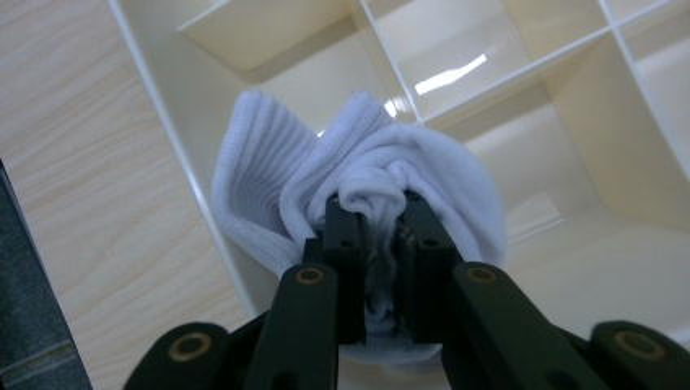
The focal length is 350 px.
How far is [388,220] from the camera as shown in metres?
0.09

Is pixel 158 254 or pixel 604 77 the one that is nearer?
pixel 604 77

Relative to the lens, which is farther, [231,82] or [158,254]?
[158,254]

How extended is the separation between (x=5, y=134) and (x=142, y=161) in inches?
3.15

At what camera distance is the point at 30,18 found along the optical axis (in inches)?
7.13

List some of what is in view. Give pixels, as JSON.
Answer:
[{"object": "sock", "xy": [358, 184]}]

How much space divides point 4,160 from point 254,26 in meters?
0.16

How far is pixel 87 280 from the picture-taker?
0.593ft

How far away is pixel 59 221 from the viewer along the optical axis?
18.2cm

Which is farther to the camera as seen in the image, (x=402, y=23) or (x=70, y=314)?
(x=70, y=314)

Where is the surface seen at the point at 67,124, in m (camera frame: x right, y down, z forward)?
(-0.143, -0.037, 0.180)

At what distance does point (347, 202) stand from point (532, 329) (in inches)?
1.87

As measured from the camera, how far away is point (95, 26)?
0.578 feet

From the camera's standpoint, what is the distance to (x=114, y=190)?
17.7cm

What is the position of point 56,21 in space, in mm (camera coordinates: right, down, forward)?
(-148, -89, 179)

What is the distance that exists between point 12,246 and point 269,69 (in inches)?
39.20

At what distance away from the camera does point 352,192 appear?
87 millimetres

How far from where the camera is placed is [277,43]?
0.15 m
